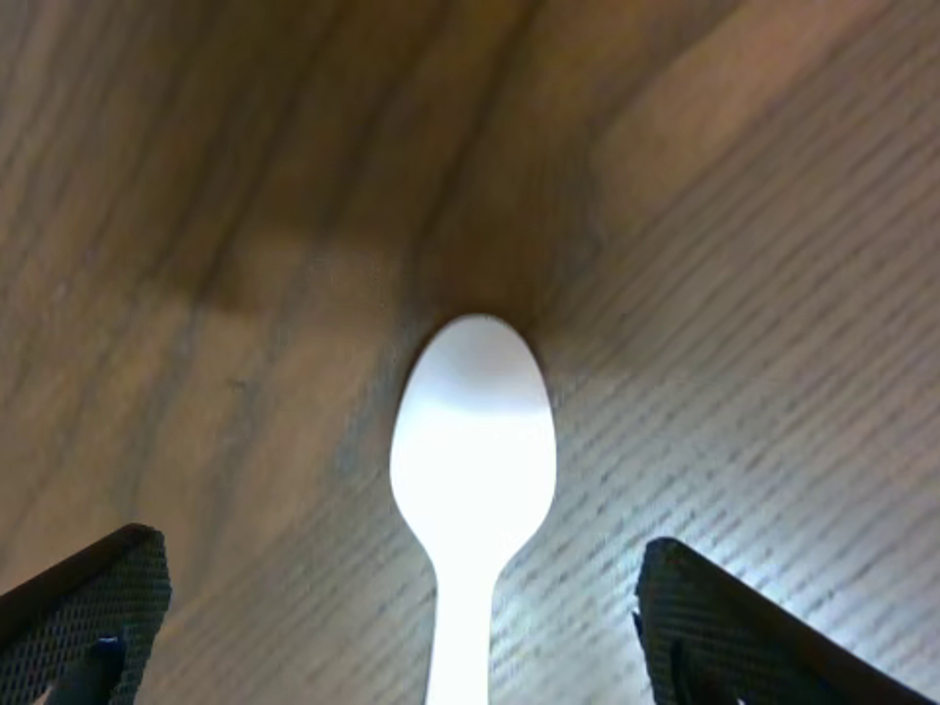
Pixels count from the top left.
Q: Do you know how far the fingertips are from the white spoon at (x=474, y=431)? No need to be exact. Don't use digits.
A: five centimetres
